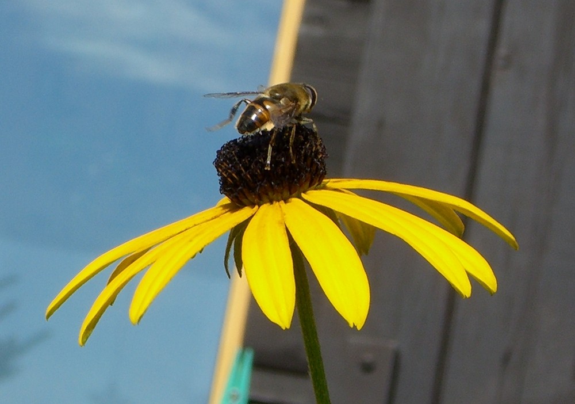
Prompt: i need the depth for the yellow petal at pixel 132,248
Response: It's 165 mm away.

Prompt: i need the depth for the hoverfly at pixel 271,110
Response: It's 183 mm away.

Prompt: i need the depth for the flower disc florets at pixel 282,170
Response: It's 179 mm away.

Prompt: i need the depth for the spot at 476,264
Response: It's 142 mm away.

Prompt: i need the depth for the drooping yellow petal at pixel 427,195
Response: It's 162 mm away.

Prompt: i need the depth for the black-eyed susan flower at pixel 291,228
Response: It's 157 mm away.

